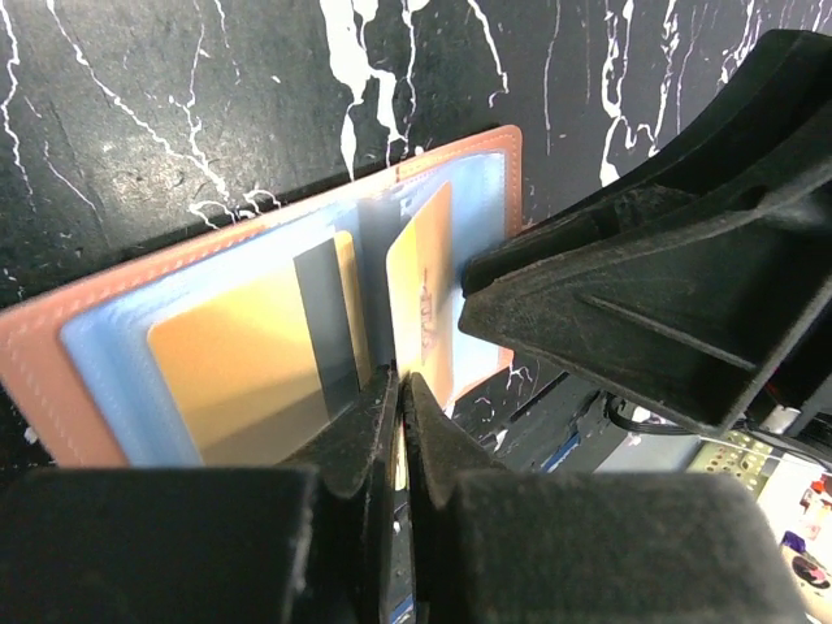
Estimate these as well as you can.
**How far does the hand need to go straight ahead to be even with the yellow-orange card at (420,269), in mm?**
28 millimetres

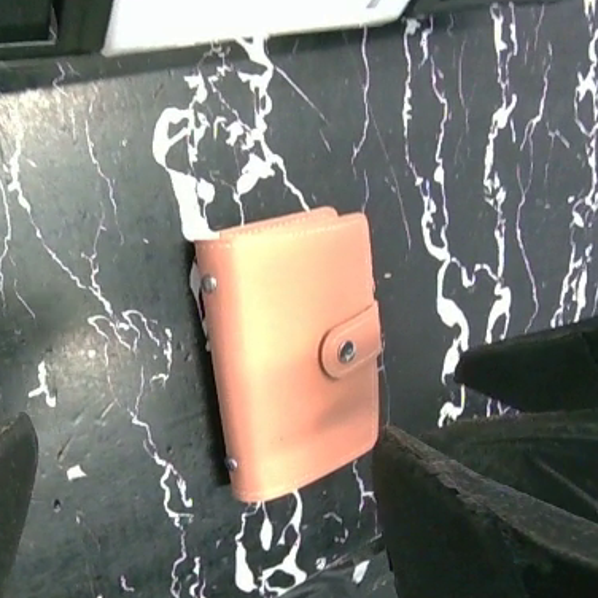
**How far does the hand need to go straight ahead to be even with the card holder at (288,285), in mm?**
90 millimetres

